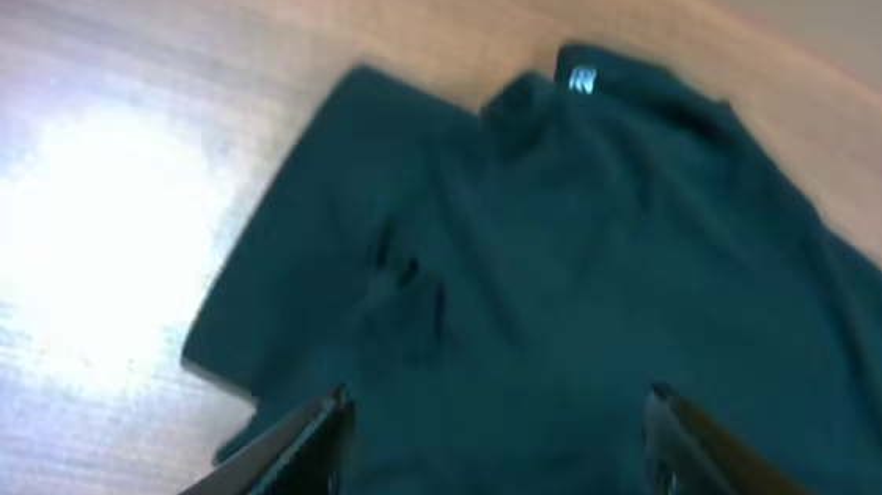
Would telling the robot to swing its gripper leftward in the camera frame send it away from it or toward it, with respect to the white logo?
1: toward it 2: away from it
2
If the gripper's shell got scuffed by the white logo, which side, left or right in the camera's view, would the scuff least likely be on?
1: right 2: left
2
